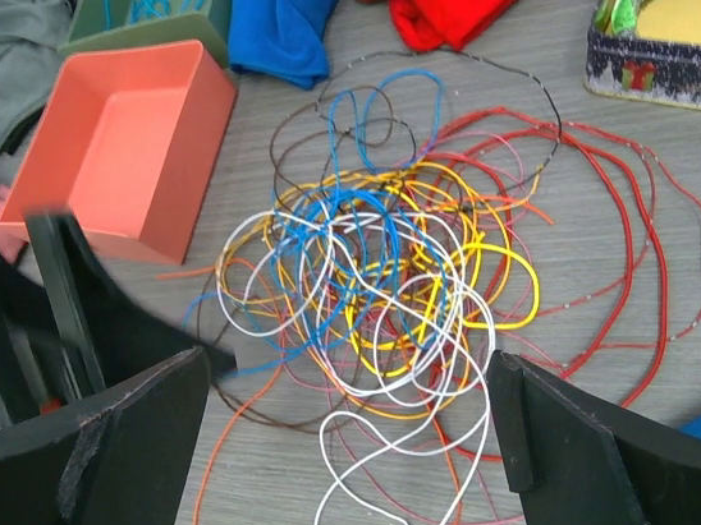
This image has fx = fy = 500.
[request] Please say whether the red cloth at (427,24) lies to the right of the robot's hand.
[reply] yes
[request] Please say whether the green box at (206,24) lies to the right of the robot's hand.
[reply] no
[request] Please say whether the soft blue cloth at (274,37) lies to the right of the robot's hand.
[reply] no
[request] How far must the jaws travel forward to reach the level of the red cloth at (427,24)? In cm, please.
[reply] 36.9 cm
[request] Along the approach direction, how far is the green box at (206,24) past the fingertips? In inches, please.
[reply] 16.1 in
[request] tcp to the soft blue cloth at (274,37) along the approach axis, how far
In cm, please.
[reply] 38.1 cm
